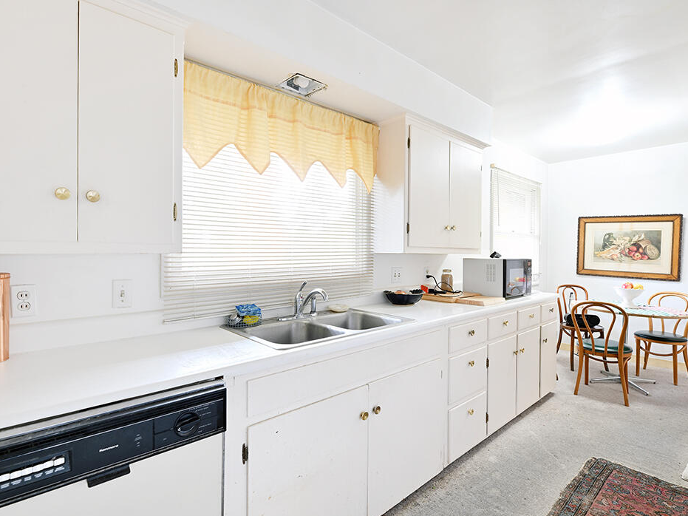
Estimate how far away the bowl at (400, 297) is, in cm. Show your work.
Edges: (384, 296), (423, 294)
Actual size: about 26.7 cm
Size in the image = sqrt((423 - 384)^2 + (296 - 294)^2) = 39 px
Focal length: about 350 px
Depth = focal length * actual size / size in the image = 350 * 26.7 / 39 = 239.6 cm
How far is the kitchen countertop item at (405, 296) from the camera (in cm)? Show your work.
Edges: (384, 296), (422, 295)
Actual size: about 26.5 cm
Size in the image = sqrt((422 - 384)^2 + (296 - 295)^2) = 38 px
Depth = focal length * actual size / size in the image = 350 * 26.5 / 38 = 244.1 cm
